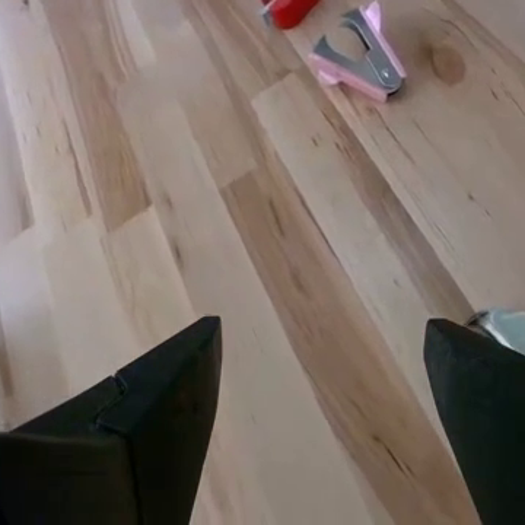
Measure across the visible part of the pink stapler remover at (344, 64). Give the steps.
Physical size ≈ 4.5 cm
Edge pixels: (318, 75), (390, 47)
Size in pixels = √((390 - 318)² + (75 - 47)²) = 77 px
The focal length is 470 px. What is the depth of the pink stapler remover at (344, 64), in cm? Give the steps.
Depth = focal length × physical size / size in pixels = 470 × 4.5 / 77 = 27.5 cm
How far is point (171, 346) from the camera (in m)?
0.089
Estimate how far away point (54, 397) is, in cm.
28.9
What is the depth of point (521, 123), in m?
0.247
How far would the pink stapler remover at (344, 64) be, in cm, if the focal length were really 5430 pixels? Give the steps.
Depth = focal length × physical size / size in pixels = 5430 × 4.5 / 77 = 317.3 cm
